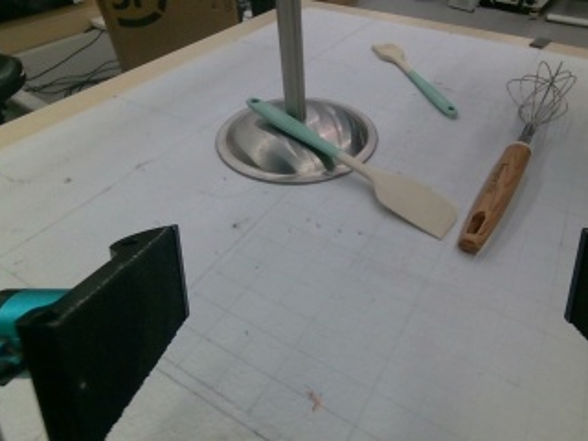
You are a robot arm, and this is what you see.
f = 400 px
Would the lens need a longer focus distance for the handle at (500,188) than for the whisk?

no

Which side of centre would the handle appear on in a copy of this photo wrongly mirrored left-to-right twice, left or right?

right

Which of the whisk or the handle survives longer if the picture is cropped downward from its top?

the handle

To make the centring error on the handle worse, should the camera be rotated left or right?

left

